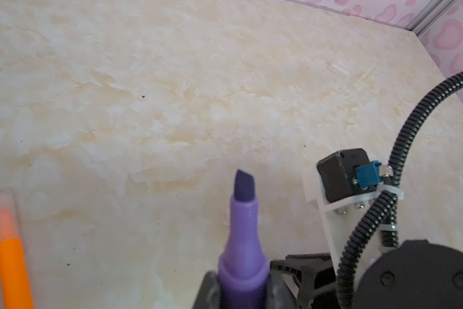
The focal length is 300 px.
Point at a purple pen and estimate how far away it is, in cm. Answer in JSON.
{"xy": [244, 268], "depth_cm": 8.1}
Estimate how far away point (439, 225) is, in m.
0.432
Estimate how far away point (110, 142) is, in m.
0.304
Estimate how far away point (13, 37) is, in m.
0.324
